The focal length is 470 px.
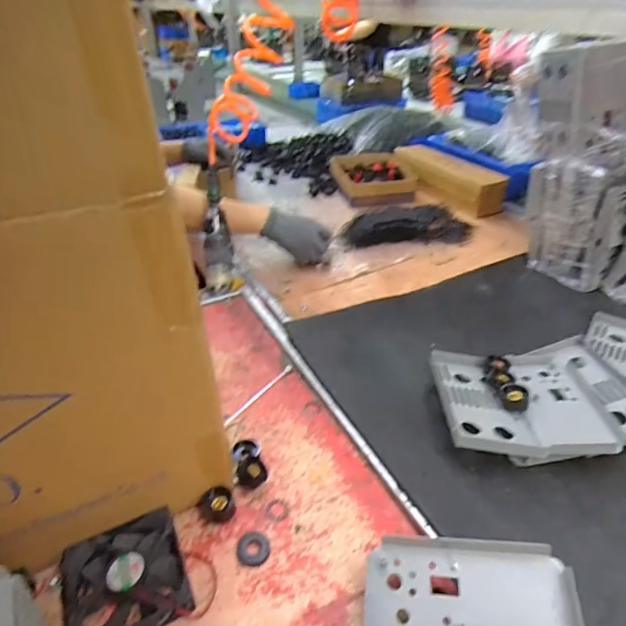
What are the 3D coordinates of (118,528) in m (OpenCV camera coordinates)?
(-0.181, 0.201, 0.433)

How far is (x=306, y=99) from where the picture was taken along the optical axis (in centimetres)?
224.8

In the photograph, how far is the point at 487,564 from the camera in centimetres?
38.4

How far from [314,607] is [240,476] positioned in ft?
0.46

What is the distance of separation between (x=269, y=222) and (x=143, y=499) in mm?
539

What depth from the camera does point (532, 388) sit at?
56.0 centimetres

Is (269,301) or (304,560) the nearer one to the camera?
(304,560)

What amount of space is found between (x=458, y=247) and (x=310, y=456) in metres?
0.57

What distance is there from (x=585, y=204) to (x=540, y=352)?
0.27 m

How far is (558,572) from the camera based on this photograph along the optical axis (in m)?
0.37

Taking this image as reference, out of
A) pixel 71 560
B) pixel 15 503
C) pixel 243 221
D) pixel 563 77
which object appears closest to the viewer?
pixel 15 503

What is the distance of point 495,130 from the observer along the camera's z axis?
3.959 ft

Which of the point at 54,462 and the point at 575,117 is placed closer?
the point at 54,462

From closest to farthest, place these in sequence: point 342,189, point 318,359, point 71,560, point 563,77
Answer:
point 71,560 → point 318,359 → point 563,77 → point 342,189

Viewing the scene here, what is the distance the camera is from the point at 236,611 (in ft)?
1.29

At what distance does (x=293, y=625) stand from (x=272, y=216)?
63.2 centimetres

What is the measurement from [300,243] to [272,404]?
14.14 inches

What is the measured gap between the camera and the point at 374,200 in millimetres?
1117

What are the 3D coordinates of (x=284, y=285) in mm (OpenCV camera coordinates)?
(-50, -48, 810)

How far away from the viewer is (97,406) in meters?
0.38

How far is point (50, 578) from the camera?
0.42m

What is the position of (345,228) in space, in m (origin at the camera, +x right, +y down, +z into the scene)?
(0.067, -0.171, 0.949)

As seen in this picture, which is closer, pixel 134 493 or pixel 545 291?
pixel 134 493
